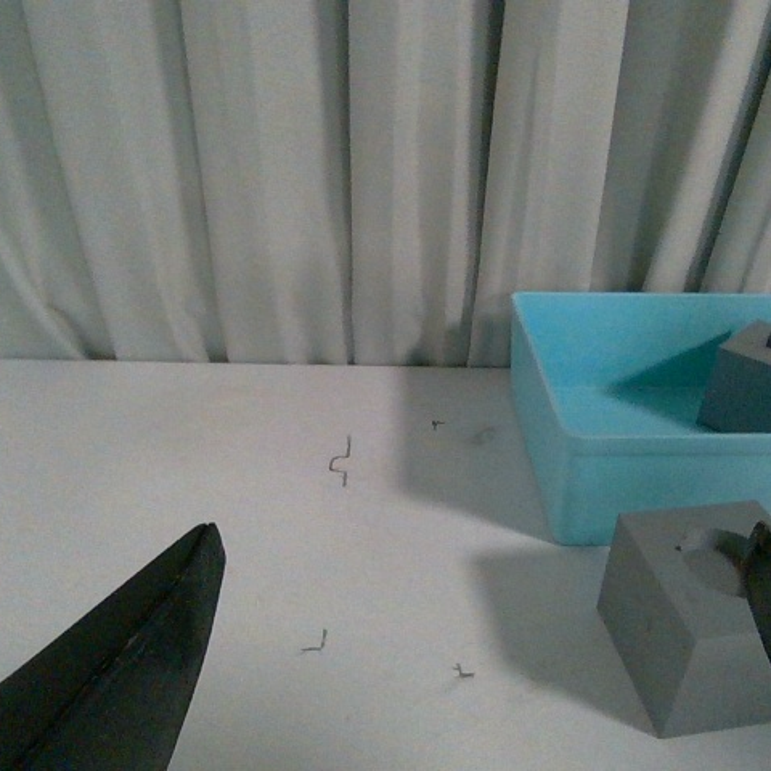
1. How far to the side of the end effector does the gray cube near (675, 611) lie? Answer in a sentence.
The arm's lateral step to align the jaws with the gray cube near (675, 611) is 12.0 centimetres to the right.
2. Would a 20 centimetres advance of the TCP along its approach vector fall short of the gray cube near (675, 611)? Return a boolean.
false
